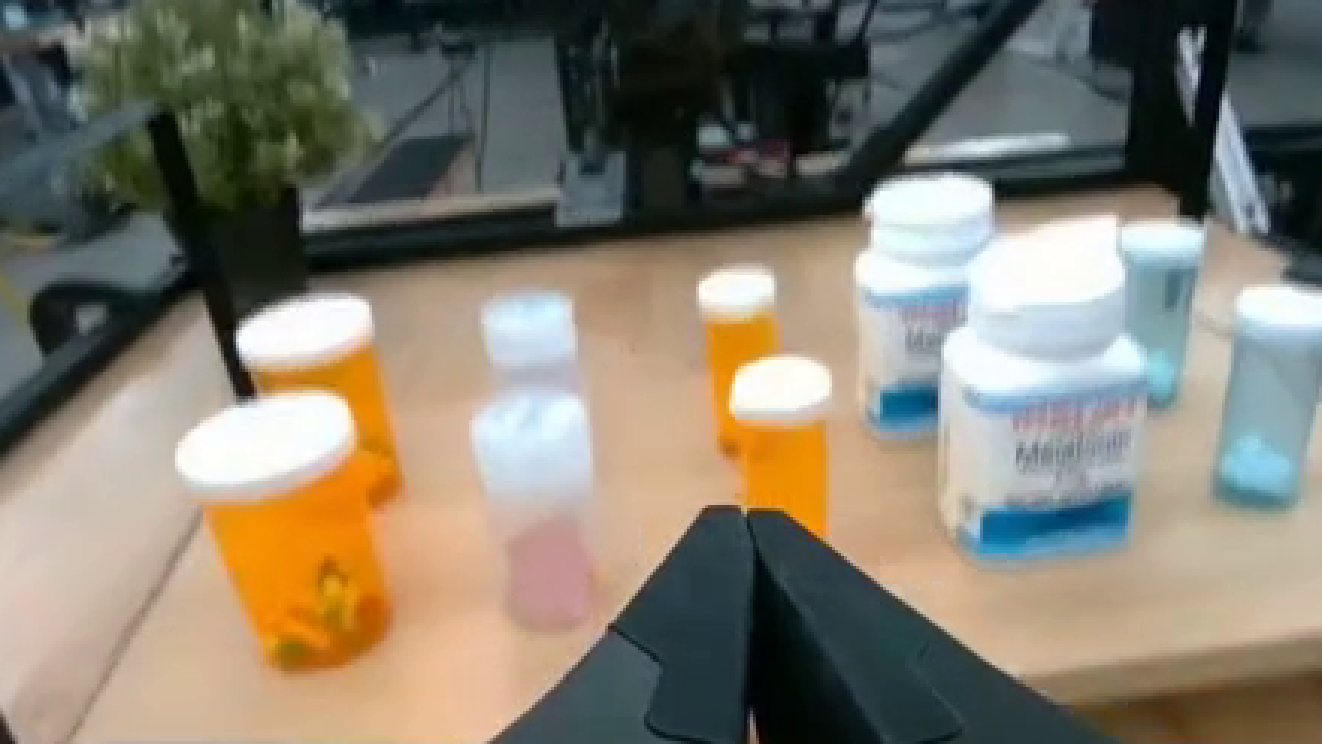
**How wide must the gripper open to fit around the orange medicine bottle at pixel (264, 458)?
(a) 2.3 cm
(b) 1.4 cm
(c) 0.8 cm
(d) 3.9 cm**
(d) 3.9 cm

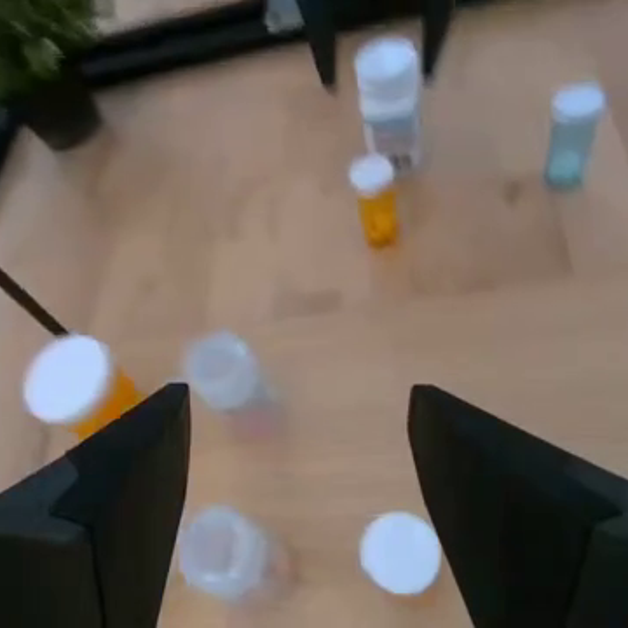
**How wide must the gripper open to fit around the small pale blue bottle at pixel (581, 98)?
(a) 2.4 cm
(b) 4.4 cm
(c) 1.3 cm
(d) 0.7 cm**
(a) 2.4 cm

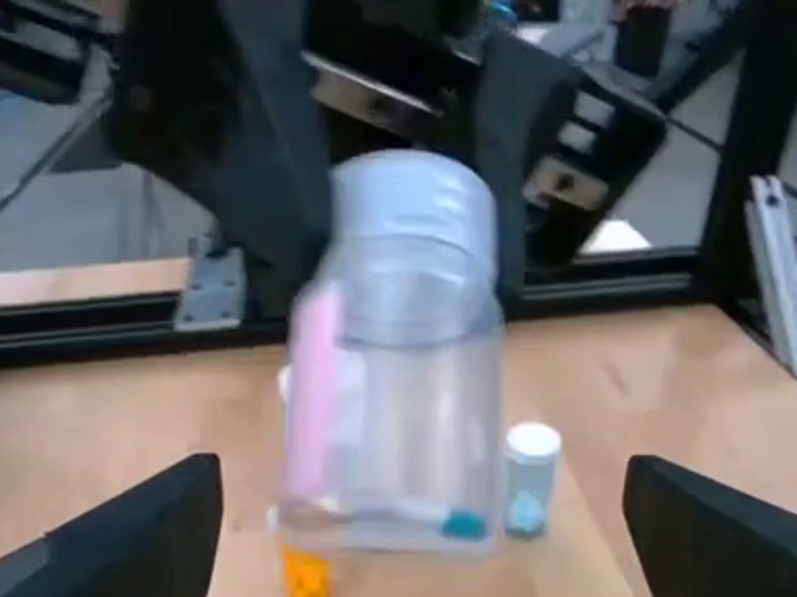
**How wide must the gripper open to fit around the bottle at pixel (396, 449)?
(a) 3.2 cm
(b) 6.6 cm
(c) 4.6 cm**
(a) 3.2 cm

